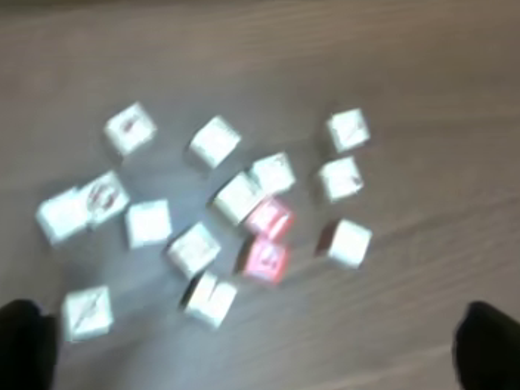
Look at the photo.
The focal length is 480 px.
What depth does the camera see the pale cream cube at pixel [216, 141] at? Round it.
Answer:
I'd say 41 cm.
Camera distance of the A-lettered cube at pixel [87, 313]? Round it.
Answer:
Approximately 35 cm.
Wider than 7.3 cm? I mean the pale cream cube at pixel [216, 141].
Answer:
no
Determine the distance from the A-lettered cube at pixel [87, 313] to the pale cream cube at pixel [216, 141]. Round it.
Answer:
Best guess: 17 cm.
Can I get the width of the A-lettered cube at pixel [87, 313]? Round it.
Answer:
About 3 cm.
